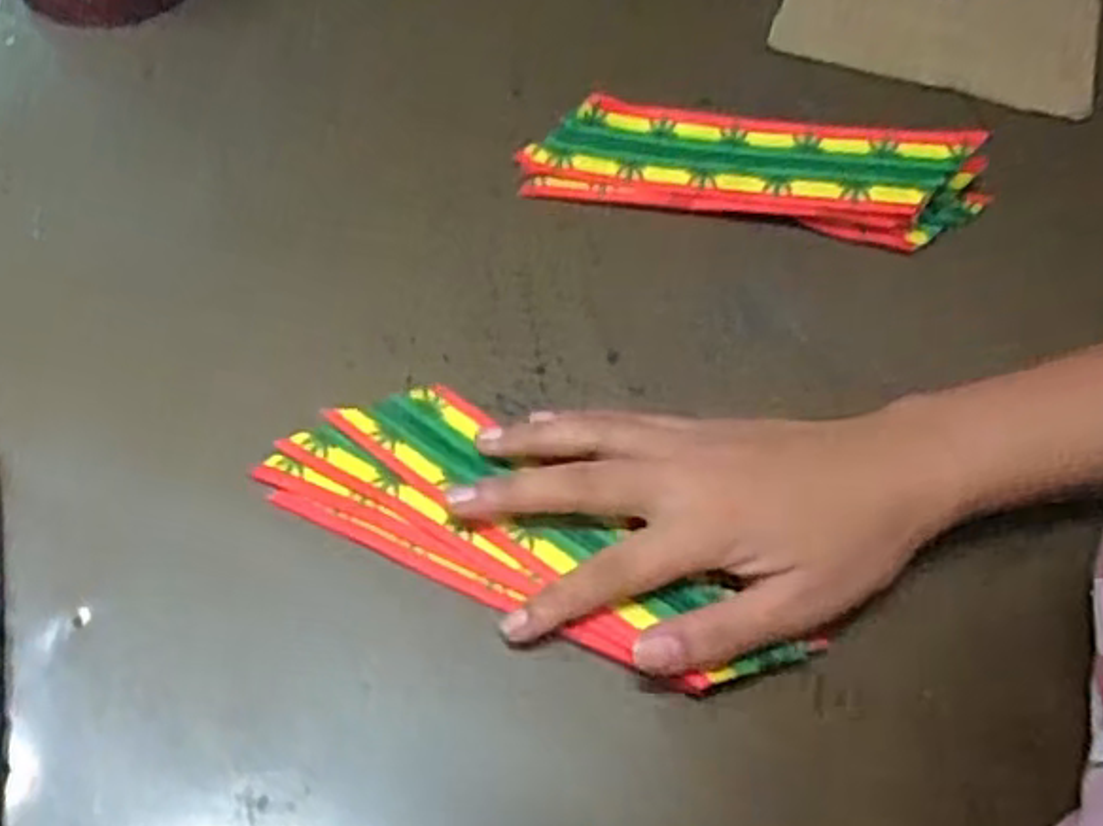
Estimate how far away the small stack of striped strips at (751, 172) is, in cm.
50.2
